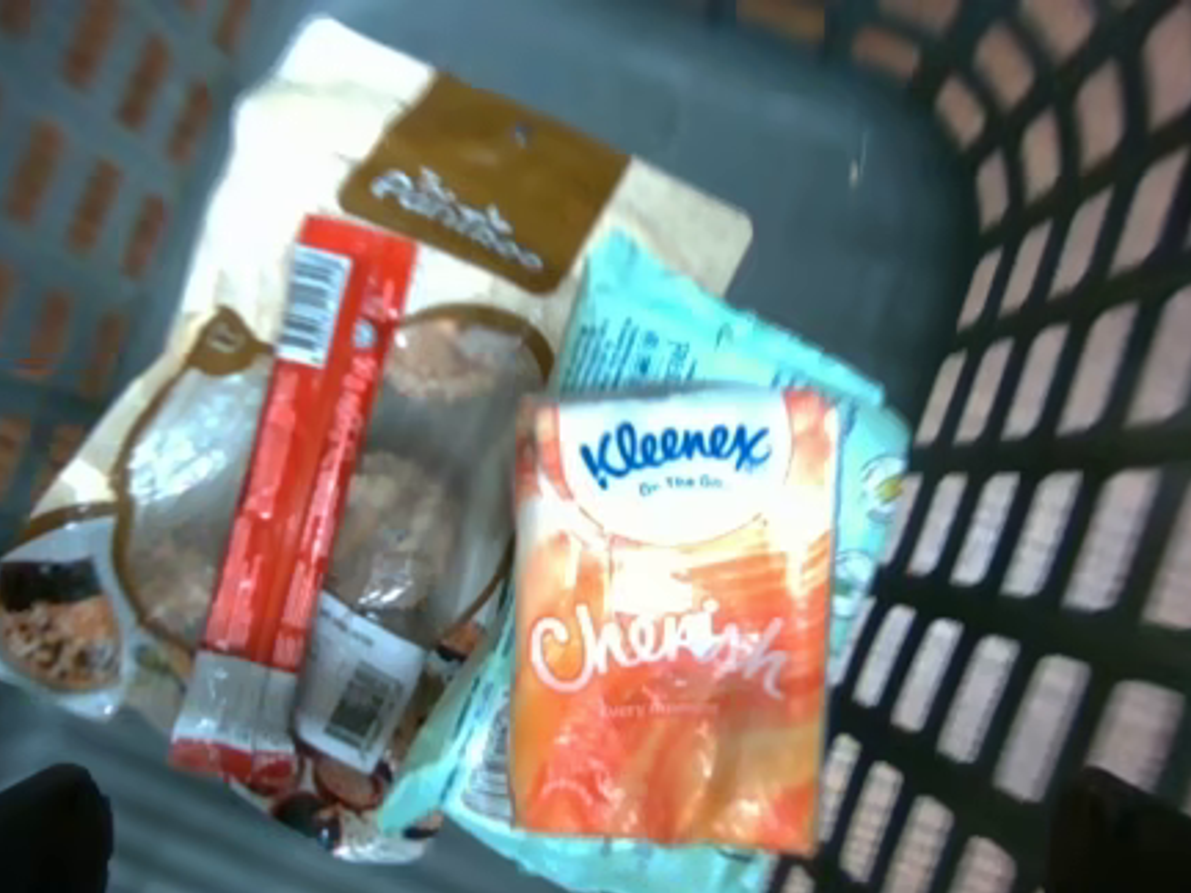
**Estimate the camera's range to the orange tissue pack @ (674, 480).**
Its depth is about 13.7 centimetres.

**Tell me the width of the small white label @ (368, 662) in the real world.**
Around 2.9 centimetres across.

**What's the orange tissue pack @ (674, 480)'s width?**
4.8 centimetres

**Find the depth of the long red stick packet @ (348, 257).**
The depth is 24.9 centimetres.

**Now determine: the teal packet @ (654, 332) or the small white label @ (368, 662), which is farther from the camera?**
The small white label, by depth.

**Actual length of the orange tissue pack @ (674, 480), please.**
7.1 centimetres or so.

